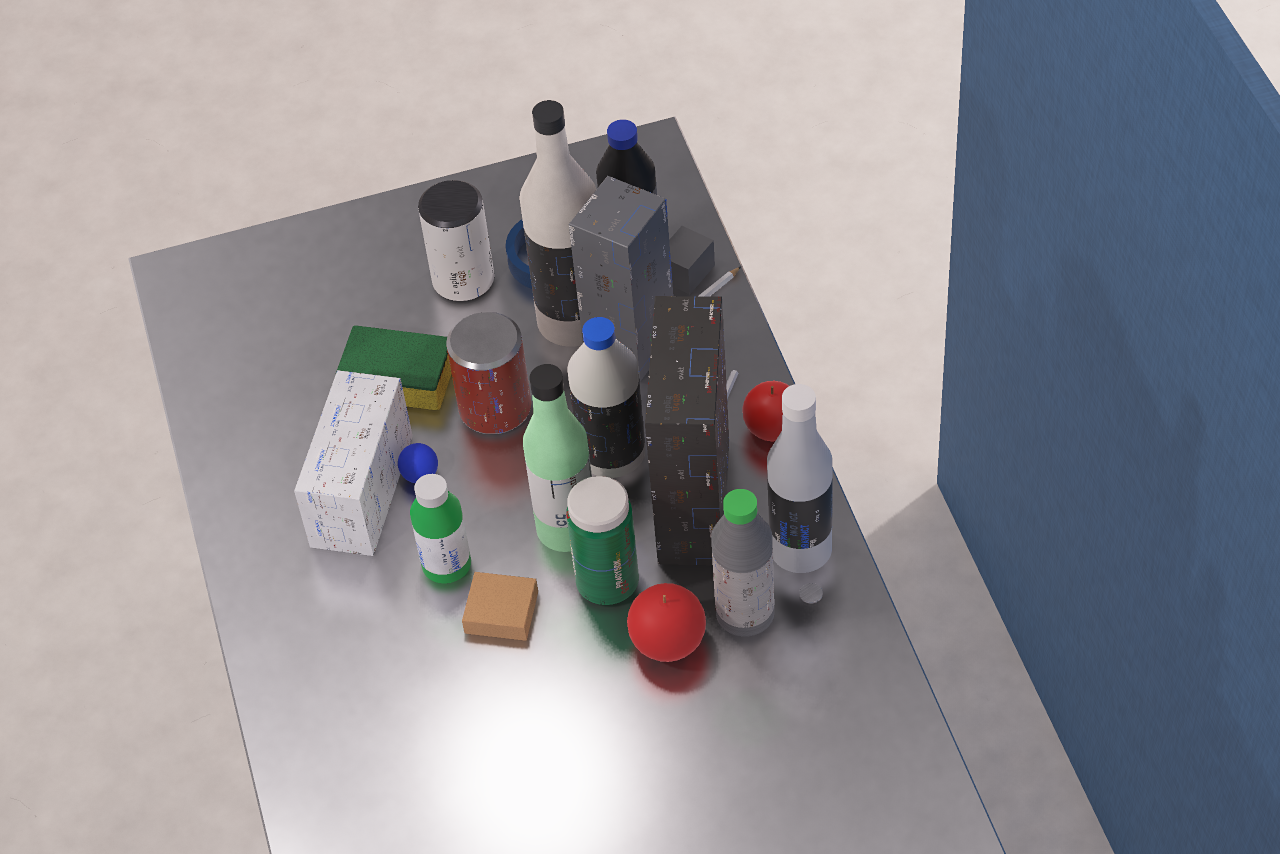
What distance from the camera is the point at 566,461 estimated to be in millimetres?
2297

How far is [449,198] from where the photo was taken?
2.536m

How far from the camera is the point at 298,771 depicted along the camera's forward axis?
227.2cm

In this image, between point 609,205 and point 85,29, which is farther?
point 85,29

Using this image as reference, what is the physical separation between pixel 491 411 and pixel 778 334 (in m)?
1.257

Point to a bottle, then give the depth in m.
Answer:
(607,400), 2.362 m

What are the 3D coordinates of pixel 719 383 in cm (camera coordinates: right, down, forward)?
(7.3, -4.0, 228.0)

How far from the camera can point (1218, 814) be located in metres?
2.679

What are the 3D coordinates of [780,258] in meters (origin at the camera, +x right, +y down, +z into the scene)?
(0.212, -0.254, 3.759)

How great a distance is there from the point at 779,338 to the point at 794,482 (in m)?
1.411

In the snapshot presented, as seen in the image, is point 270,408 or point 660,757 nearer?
point 660,757

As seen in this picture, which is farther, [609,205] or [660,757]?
[609,205]

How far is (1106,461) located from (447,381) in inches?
28.99

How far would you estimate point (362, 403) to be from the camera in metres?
2.413

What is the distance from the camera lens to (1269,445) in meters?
2.260

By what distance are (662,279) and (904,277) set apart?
1300 millimetres

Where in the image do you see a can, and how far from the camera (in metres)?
[456, 240], 2.533 metres

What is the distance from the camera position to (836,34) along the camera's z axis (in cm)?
405.1

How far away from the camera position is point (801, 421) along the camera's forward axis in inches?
87.20
